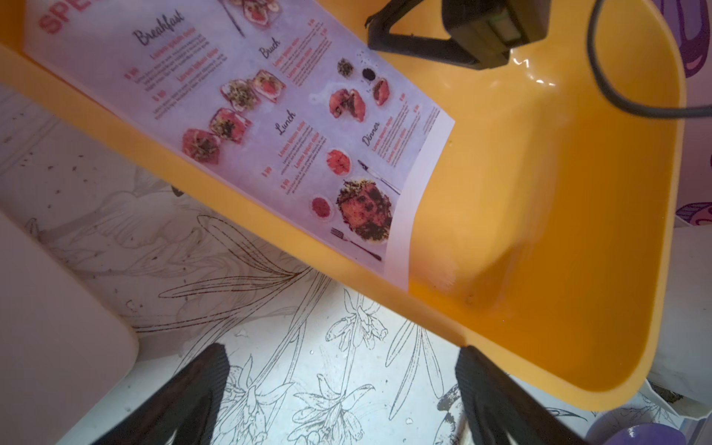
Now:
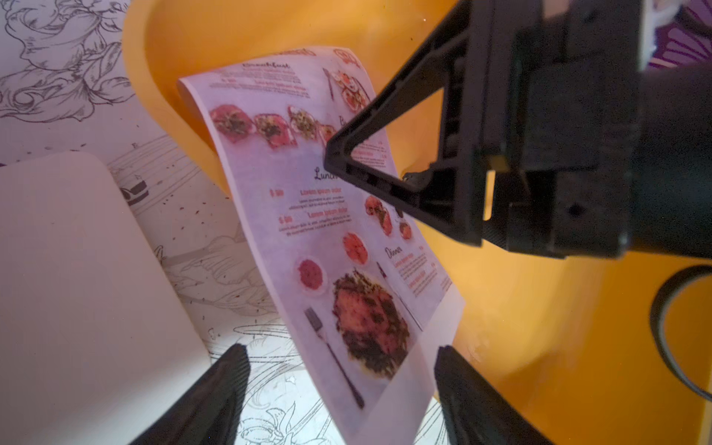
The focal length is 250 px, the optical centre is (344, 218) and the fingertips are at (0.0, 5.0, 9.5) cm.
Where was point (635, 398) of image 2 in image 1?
[597, 264]
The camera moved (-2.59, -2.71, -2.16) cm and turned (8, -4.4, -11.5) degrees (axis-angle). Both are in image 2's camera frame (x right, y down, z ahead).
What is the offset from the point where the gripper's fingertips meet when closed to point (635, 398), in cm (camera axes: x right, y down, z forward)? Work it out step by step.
In image 1: (597, 264)
Lens distortion: small, but non-square pixels can throw off triangulation
Depth ≈ 15.8 cm
Right of the camera ≈ 18.5 cm
Down from the camera ≈ 10.7 cm
Offset = (right, down, depth) − fingertips = (18.5, 10.7, 15.8) − (0.0, 5.0, 9.5) = (18.5, 5.7, 6.3) cm
Between the fingers? no
